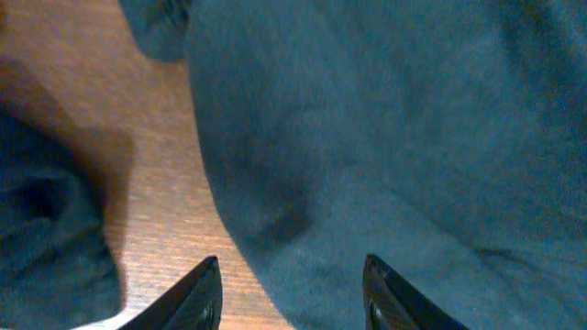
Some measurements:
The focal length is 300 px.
Is the point at (234, 198) less than 61 millimeters out from the lens? Answer yes or no.
no
how far away is the point at (505, 38) from the camera in this shot
about 148 millimeters
Range to the point at (526, 150)?
about 145 millimeters
Less than 93 millimeters between the lens and the point at (431, 227)? Answer yes or no.
no
Depth estimate for the point at (128, 134), please.
about 148 millimeters
How far is the point at (410, 27) from me, looking through this camera?
about 148 millimeters
What's the depth of the point at (74, 168) in this frame?
about 135 millimeters
